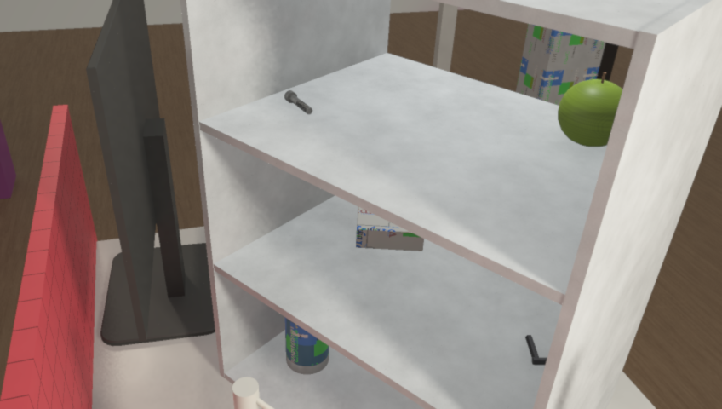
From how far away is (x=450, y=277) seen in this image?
0.733 m

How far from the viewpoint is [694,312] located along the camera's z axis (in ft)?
7.500

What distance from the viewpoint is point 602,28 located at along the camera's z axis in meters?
0.346

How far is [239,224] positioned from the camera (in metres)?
0.744

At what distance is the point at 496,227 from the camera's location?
19.59 inches

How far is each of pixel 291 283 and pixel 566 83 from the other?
226.3 centimetres

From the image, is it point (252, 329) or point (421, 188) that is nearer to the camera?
point (421, 188)

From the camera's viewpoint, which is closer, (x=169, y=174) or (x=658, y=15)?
(x=658, y=15)

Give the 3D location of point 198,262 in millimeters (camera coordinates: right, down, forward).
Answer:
(-266, 94, 1029)

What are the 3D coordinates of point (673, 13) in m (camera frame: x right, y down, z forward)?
(0.183, -0.112, 0.368)

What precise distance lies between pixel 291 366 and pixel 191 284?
0.241m

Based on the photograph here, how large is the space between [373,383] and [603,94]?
46.5 centimetres

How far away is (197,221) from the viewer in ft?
8.665

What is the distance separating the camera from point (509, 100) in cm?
72.3

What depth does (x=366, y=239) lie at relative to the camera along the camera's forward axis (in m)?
0.767

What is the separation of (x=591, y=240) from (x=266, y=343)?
1.907 ft

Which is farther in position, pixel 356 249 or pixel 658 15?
pixel 356 249
